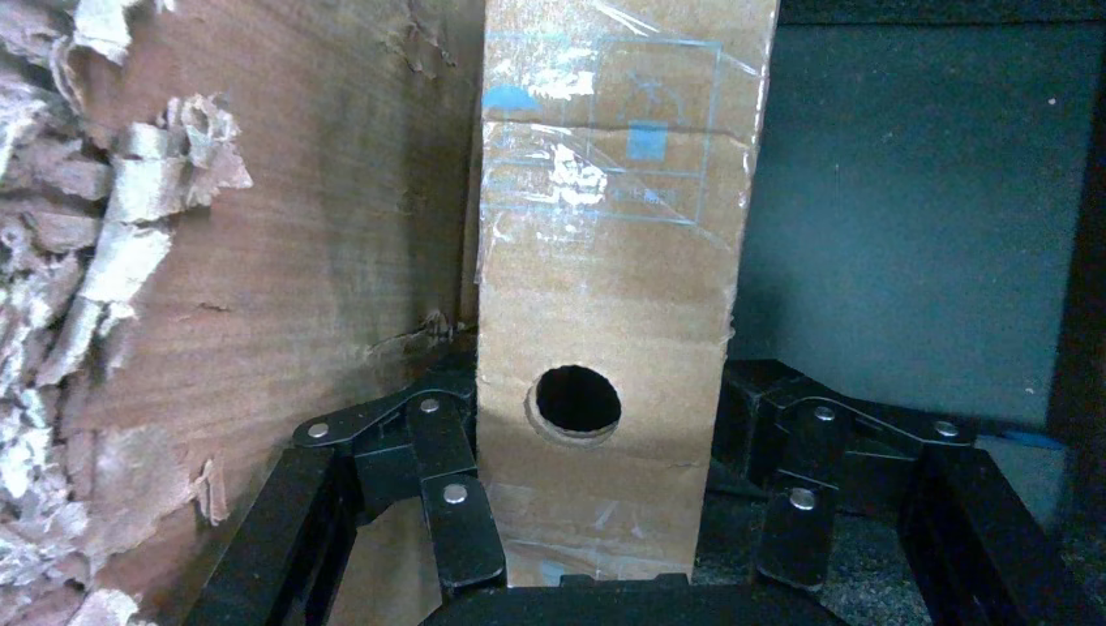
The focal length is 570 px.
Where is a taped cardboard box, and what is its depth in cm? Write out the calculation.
Position in the image: (627, 84)
Edges: (480, 288), (733, 295)
Size in pixels = √((733 − 480)² + (295 − 288)²) = 253 px
Physical size ≈ 5.2 cm
Depth = focal length × physical size ÷ size in pixels = 570 × 5.2 ÷ 253 = 11.7 cm
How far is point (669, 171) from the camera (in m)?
0.110
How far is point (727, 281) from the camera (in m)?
0.114
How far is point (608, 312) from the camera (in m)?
0.119
